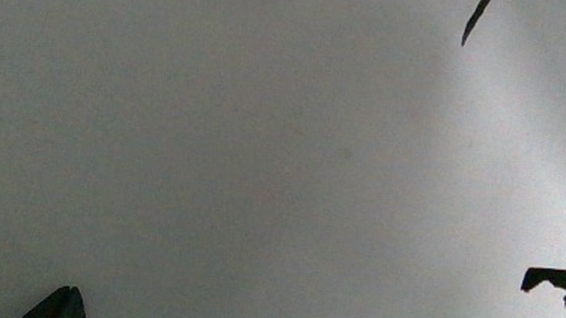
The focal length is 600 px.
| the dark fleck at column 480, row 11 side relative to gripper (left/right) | Right. |
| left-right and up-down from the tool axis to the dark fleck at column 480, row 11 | Right 5.3 cm, then up 2.3 cm. |
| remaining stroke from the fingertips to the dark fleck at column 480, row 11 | 8.7 cm. |
